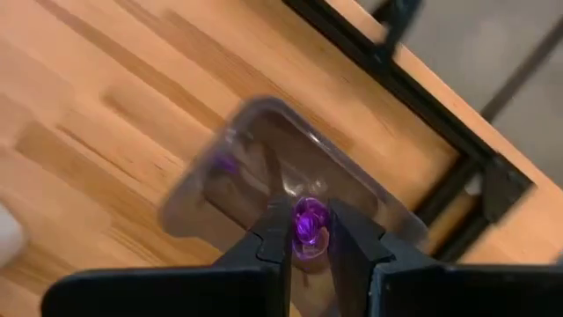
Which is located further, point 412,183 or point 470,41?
point 470,41

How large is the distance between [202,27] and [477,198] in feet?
1.097

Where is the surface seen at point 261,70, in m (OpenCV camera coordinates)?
(-0.025, -0.088, 0.282)

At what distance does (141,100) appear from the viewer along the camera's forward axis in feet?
0.923

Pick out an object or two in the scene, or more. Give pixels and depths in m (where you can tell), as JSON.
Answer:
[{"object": "purple trinket", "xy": [309, 219]}, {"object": "dark grey tray", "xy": [255, 167], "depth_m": 0.302}]

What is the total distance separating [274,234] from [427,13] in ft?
4.054

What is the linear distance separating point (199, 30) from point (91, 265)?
277mm

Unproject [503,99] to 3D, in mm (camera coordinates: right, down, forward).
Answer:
(861, -233, 1126)

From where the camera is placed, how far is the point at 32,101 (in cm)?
27.5

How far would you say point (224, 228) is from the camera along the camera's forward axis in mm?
313

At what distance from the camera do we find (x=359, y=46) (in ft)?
0.887

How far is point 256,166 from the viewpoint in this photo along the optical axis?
302 mm

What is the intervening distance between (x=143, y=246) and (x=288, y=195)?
0.169 metres

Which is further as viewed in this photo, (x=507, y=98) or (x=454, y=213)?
(x=507, y=98)

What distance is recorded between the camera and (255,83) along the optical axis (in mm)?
285

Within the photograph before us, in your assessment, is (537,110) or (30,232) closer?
(30,232)

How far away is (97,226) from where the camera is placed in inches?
11.96

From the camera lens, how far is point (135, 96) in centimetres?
28.0
